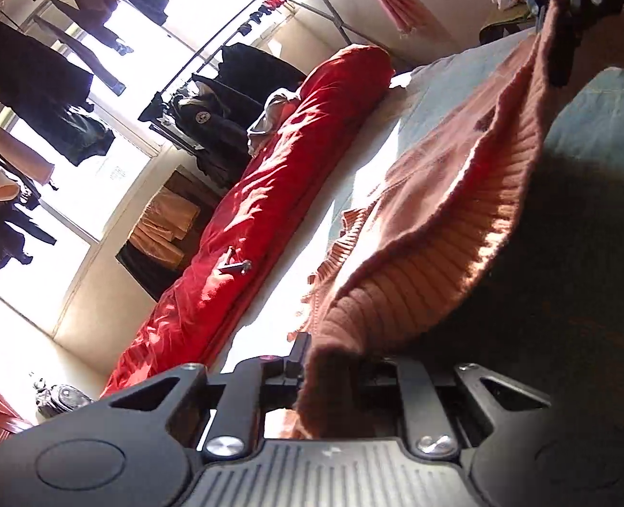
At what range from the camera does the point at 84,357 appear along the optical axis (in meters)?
2.182

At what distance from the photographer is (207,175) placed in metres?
2.047

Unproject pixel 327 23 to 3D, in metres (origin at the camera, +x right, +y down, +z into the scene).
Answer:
(0.096, -1.720, 2.287)

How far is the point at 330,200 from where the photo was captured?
0.799 meters

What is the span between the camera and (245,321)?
2.610 feet

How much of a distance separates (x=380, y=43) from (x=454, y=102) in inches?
77.18

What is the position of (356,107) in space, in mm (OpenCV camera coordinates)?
(121, -406, 932)

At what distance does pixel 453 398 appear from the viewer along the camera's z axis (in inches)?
3.23

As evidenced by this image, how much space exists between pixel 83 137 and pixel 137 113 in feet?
2.186

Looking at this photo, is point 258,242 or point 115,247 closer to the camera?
point 258,242

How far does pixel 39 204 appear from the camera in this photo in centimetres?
190.0

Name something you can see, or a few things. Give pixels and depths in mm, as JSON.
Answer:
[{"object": "rack", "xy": [325, 4], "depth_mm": 2062}]

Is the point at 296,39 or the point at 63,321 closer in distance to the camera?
the point at 63,321

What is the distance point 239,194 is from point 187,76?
1149 mm

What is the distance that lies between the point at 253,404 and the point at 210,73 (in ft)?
8.542

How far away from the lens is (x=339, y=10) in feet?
6.873

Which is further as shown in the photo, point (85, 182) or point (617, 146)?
point (85, 182)

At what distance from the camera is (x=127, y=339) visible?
227.3 cm
